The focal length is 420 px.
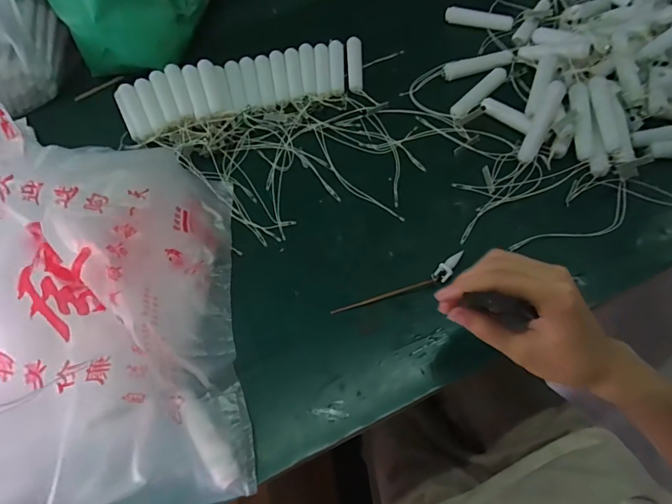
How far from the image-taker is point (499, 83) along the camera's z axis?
19.52 inches

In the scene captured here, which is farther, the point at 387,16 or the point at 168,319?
the point at 387,16

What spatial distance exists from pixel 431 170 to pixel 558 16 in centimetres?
27.9

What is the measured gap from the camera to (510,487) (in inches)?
18.54

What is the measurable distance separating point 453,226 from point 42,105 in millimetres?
564

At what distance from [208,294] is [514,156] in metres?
0.345

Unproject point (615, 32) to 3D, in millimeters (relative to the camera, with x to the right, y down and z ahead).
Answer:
(320, -251, 452)

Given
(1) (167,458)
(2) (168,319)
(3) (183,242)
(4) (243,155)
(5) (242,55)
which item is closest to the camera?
(1) (167,458)

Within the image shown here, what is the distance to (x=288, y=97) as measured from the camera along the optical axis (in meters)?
0.535

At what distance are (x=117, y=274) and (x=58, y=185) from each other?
0.092 meters

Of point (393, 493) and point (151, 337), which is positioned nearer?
point (151, 337)

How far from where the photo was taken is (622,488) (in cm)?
42.1

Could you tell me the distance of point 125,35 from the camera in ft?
1.834

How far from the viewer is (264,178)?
48.9cm

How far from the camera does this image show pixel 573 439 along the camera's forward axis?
518 millimetres

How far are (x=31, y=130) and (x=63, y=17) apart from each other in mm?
147

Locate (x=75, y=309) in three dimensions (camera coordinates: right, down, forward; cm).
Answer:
(-20.1, 4.5, 35.4)

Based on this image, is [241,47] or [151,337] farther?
[241,47]

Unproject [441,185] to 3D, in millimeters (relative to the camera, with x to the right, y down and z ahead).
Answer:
(116, -73, 453)

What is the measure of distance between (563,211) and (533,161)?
65mm

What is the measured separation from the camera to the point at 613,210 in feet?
1.316

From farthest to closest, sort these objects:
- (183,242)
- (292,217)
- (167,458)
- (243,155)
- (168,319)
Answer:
(243,155), (292,217), (183,242), (168,319), (167,458)

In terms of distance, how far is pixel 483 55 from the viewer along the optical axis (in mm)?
536
